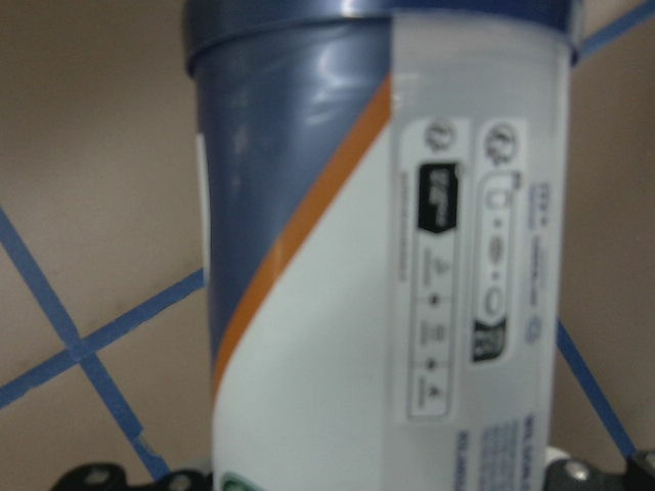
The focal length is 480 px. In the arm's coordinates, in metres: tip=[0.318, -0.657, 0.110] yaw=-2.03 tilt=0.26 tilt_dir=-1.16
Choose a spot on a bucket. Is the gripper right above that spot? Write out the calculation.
Bucket: pixel (383, 137)
Spot straight below the gripper: (320, 369)
Error right in the image ≈ -0.018 m (as if seen from straight overhead; perspective puts the point's pixel right of the landing spot)
Error up in the image ≈ 0.065 m
Image right, in the arm's axes = (cos(yaw), sin(yaw)) = (cos(-2.03), sin(-2.03)) = (-0.443, -0.896)
Image up, in the arm's axes = (-sin(yaw), cos(yaw)) = (0.896, -0.443)
Move = error right * image right + error up * image up = -0.018 * (-0.443, -0.896) + 0.065 * (0.896, -0.443) = (0.066, -0.013) m
New position = tip + move = (0.318, -0.657) + (0.066, -0.013) = (0.384, -0.670) m
Length of the move = sqrt(0.066^2 + (-0.013)^2) = 0.067 m
Lined up (within 0.02 m)? 0.067 >= 0.02, so no
